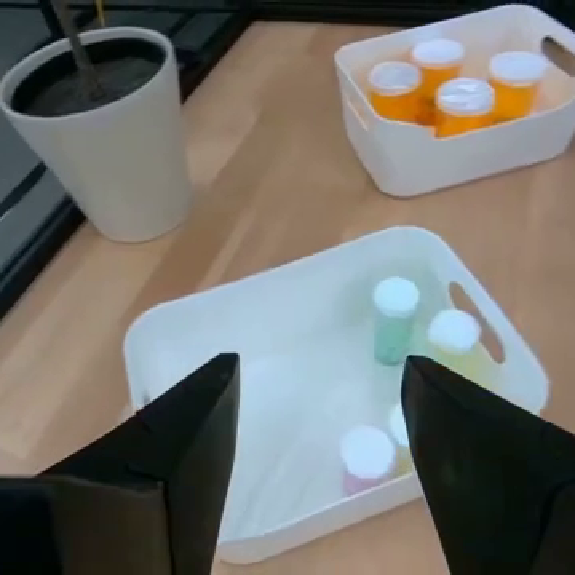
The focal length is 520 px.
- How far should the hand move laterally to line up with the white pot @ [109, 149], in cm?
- Left: 13 centimetres
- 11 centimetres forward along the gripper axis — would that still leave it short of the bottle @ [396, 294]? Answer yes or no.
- Yes
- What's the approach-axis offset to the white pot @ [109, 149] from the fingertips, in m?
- 0.29 metres
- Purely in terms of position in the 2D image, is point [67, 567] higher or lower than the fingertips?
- Lower
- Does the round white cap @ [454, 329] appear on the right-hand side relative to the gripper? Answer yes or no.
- Yes
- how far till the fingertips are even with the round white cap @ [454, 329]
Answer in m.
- 0.17 metres
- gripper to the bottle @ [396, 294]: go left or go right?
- Right
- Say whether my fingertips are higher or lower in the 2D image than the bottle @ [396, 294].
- Lower
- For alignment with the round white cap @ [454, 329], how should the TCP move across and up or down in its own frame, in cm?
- Right: 9 centimetres, then down: 6 centimetres
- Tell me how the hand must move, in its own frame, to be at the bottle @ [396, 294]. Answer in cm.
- Right: 6 centimetres, then down: 5 centimetres, then forward: 20 centimetres
